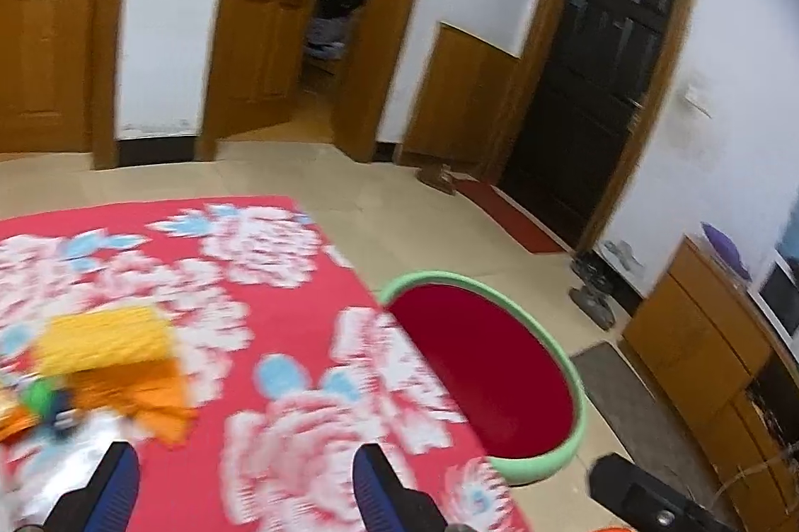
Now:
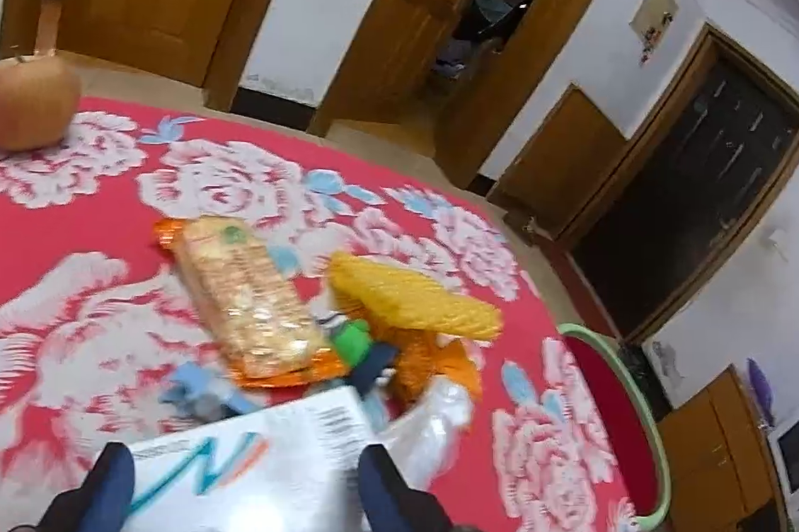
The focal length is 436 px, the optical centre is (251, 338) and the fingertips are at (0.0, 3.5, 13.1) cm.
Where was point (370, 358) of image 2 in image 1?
[52, 405]
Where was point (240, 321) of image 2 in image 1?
out of view
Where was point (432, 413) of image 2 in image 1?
[73, 447]
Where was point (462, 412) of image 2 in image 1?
[109, 438]
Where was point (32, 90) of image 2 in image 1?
out of view
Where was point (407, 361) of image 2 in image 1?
[83, 400]
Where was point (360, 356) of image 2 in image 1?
[43, 406]
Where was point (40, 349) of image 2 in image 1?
out of view
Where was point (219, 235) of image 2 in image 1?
out of view
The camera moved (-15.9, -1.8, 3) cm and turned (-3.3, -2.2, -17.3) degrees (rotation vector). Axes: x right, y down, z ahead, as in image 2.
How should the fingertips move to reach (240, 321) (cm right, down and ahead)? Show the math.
Same point in image 1: out of view, so can't triangulate
Depth ≈ 18.2 cm
Right of the camera = (x - centre x) * depth / focal length = (240 - 251) * 18.2 / 436 = -0.5 cm
Down from the camera = (y - centre y) * depth / focal length = (321 - 338) * 18.2 / 436 = -0.7 cm
Offset = (right, down, depth) - fingertips = (-0.5, -0.7, 18.2) - (0.0, 3.5, 13.1) = (-0.5, -4.2, 5.1) cm
Would the fingertips close on that exact spot? no
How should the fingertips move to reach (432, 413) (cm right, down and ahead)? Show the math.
Same point in image 1: (73, 447)
Lens distortion: too large to triangulate
Depth ≈ 16.7 cm
Right of the camera ≈ 7.5 cm
Down from the camera ≈ 3.1 cm
Offset = (right, down, depth) - fingertips = (7.5, 3.1, 16.7) - (0.0, 3.5, 13.1) = (7.5, -0.4, 3.6) cm
Would the fingertips close on that exact spot? no
